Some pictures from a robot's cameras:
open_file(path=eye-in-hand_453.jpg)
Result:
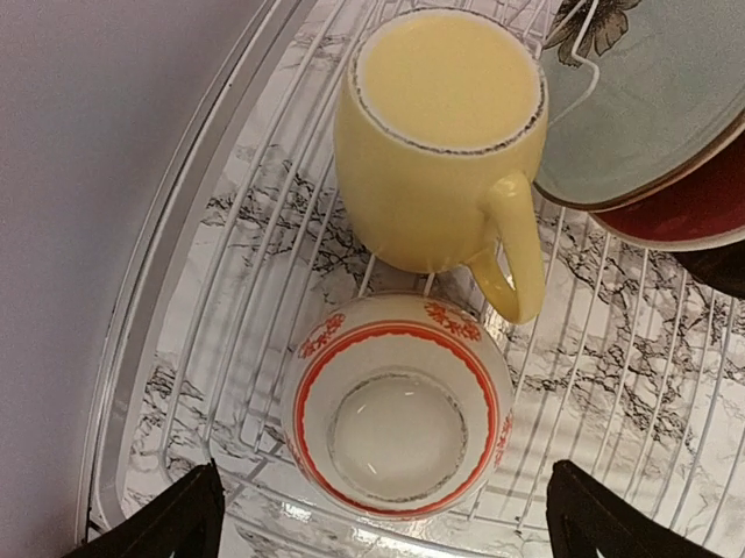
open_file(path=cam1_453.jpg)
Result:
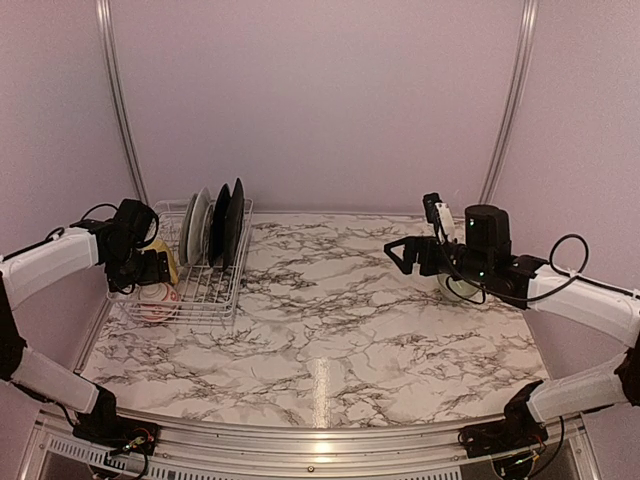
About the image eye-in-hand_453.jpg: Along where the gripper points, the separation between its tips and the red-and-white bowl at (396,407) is 4 centimeters.
